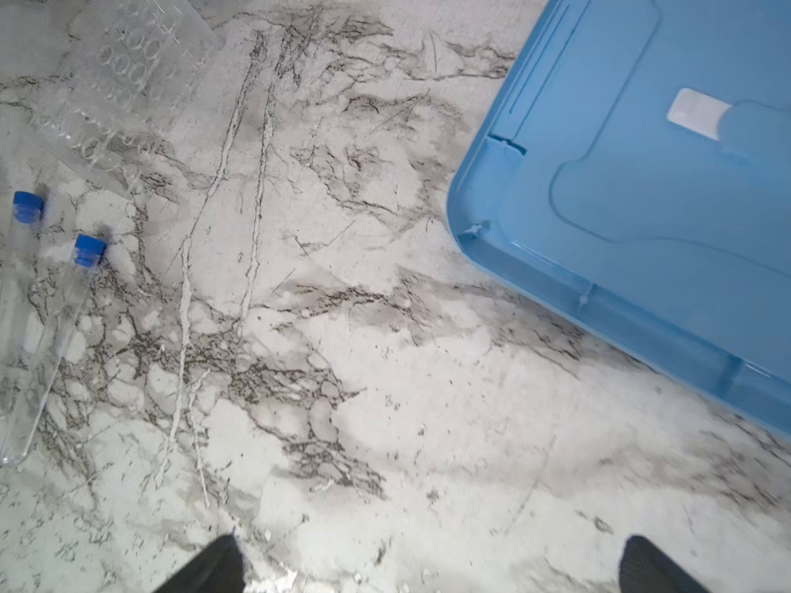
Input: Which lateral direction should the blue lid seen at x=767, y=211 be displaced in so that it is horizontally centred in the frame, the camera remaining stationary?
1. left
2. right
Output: 1.
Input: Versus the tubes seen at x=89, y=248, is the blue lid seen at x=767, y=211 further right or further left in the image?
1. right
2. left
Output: 1.
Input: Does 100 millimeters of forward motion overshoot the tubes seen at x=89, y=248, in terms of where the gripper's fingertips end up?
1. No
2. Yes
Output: 1.
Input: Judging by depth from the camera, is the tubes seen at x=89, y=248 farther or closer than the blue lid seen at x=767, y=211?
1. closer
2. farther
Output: 2.
